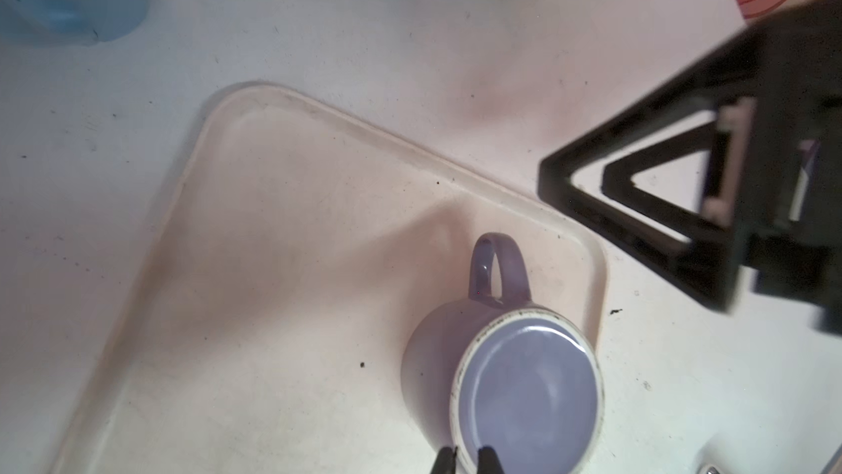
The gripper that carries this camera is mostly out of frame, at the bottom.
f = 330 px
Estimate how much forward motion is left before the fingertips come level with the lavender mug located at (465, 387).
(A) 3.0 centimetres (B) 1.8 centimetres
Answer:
A
